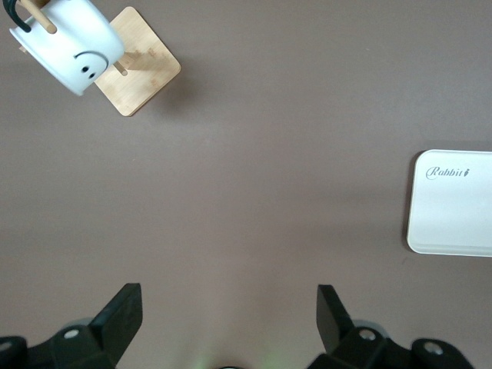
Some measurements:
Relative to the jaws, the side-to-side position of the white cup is 17.5 cm left.
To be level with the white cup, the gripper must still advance 19.2 cm.
